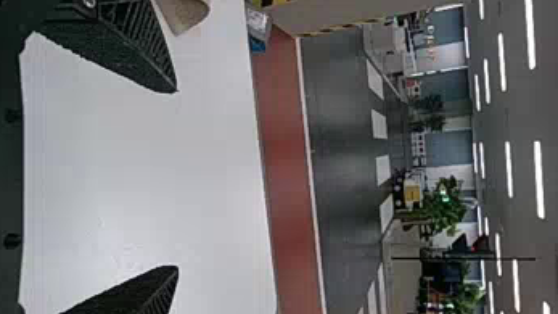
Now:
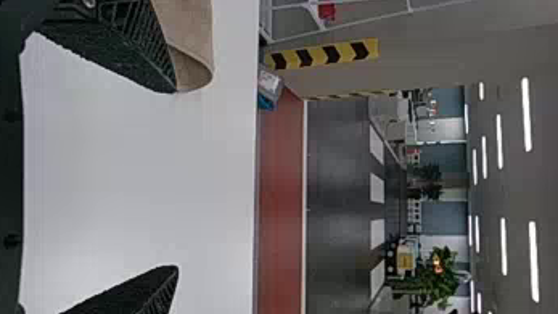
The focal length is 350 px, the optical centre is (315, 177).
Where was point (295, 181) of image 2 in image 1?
[295, 123]
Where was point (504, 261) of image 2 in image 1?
[509, 184]
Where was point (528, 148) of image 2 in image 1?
[532, 66]
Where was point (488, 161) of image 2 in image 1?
[490, 85]
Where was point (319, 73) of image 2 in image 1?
[308, 5]
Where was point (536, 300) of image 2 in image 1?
[542, 217]
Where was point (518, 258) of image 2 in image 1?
[524, 179]
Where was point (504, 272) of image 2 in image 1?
[510, 195]
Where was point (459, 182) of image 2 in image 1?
[461, 111]
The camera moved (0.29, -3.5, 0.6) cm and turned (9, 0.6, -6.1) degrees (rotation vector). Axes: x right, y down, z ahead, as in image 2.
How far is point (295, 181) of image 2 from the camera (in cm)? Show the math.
Same point in image 1: (295, 123)
Lens distortion: small
Without the rotation = (295, 123) rotated by (-9, -0.6, 6.1) degrees = (294, 176)
Disparity in y = 176 - 181 = -5 px, too small to triangulate
Estimated depth ~ 299.1 cm
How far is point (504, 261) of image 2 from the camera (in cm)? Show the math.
Same point in image 1: (509, 184)
Lens distortion: small
Without the rotation = (509, 184) rotated by (-9, -0.6, 6.1) degrees = (503, 260)
Disparity in x = 503 - 504 = -1 px, too small to triangulate
Estimated depth ~ 773.7 cm
